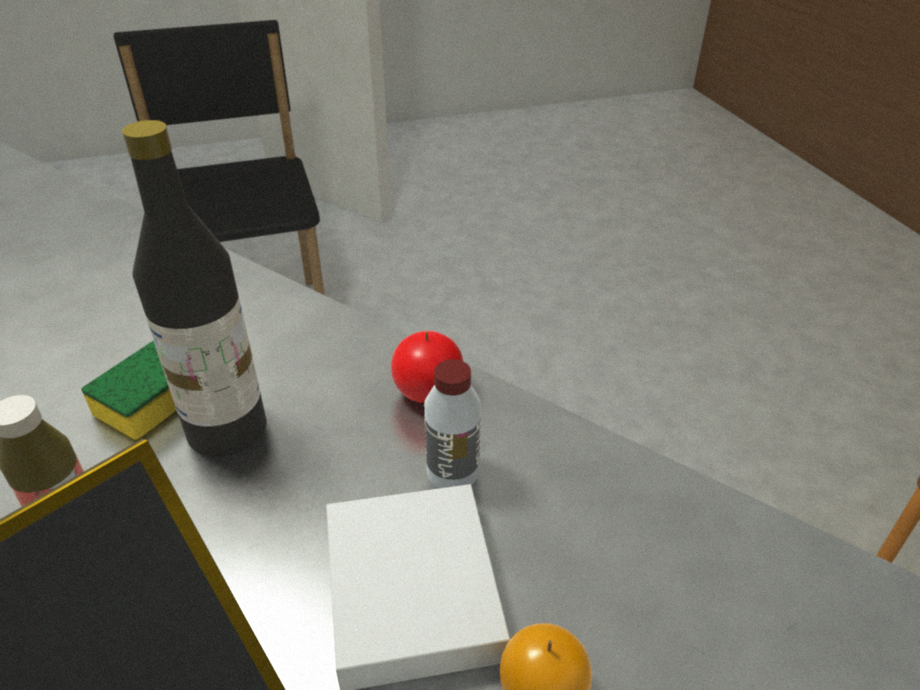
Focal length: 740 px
Question: Guess how far the bottle at <452, 426> is from the lens. Report lengths in m. Format: JSON
Answer: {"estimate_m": 0.60}

Question: Estimate the real-world distance between the box at <412, 588> and the bottle at <452, 426>. Report lengths in m. Format: JSON
Answer: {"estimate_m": 0.13}

Question: Tell me the distance from the viewpoint to the sponge at <132, 394>. Report lengths in m. Format: JSON
Answer: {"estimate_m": 0.69}

Question: Is the box at <412, 588> or is point <790, 9> the farther one from the camera? Format: JSON
Answer: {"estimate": "point <790, 9>"}

Question: What's farther from the viewpoint: point <170, 102> or point <456, 83>? Format: JSON
Answer: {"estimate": "point <456, 83>"}

Question: between point <369, 121> and point <394, 570> which is further from camera
Format: JSON
Answer: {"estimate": "point <369, 121>"}

Question: Find which of point <162, 628> and point <246, 131> lies farther from the camera. Format: JSON
Answer: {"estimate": "point <246, 131>"}

Question: What is the true 3D distance from point <394, 570> to the sponge at <132, 394>? Report lengths in m. Format: JSON
Answer: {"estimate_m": 0.32}

